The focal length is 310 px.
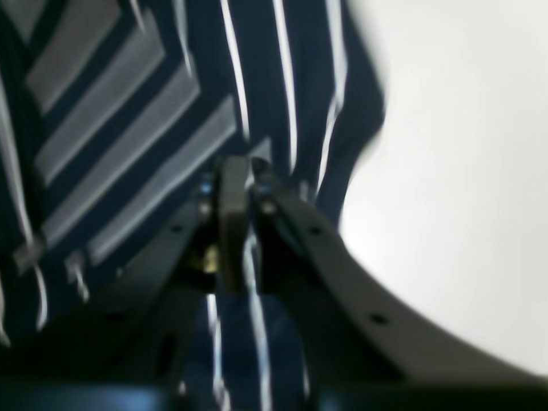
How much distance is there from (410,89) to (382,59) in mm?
23

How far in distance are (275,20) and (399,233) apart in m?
0.144

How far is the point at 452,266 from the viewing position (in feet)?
0.640

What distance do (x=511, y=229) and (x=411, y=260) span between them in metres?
0.059

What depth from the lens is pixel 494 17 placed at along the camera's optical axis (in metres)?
0.177

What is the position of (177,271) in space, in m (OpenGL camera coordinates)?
(-0.022, -0.015, -0.069)

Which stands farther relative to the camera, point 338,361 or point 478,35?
point 478,35

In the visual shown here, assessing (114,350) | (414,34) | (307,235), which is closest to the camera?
(114,350)

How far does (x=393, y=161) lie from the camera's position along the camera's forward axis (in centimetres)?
18.7

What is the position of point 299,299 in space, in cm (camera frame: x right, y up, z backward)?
(0.6, -2.4, -8.1)

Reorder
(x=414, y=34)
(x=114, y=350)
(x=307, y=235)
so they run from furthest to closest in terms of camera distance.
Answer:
(x=414, y=34)
(x=307, y=235)
(x=114, y=350)

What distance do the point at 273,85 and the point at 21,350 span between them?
179 mm

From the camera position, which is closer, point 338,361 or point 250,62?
point 338,361

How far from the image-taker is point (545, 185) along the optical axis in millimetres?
191

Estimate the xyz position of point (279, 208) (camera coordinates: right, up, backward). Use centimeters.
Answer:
(0.1, -0.1, -9.2)

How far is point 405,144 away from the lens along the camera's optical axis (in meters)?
0.186

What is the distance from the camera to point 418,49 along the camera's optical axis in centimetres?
17.9

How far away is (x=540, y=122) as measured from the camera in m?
0.186

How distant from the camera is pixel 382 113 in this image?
184 millimetres

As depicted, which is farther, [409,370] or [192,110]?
[192,110]

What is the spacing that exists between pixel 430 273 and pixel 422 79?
0.111 m

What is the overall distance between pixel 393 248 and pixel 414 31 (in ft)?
0.398

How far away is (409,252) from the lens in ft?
0.633
